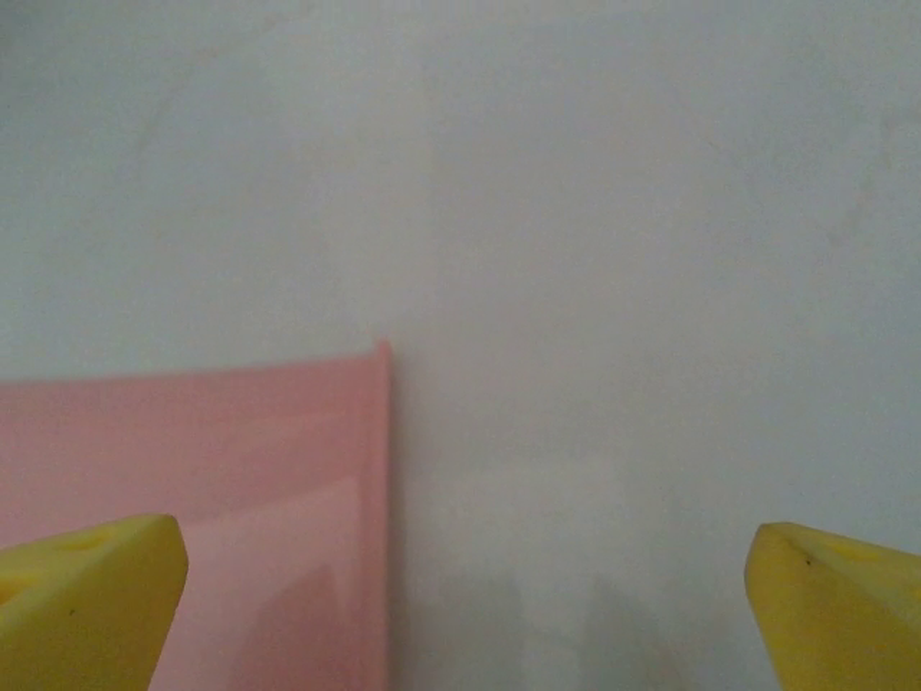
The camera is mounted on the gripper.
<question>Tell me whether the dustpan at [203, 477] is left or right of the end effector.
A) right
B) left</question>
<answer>B</answer>
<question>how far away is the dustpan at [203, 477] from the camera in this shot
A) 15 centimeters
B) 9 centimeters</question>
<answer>A</answer>
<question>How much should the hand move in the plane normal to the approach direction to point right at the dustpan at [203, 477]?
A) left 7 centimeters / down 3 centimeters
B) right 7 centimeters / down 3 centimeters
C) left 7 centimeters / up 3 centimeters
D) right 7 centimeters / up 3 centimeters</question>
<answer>A</answer>
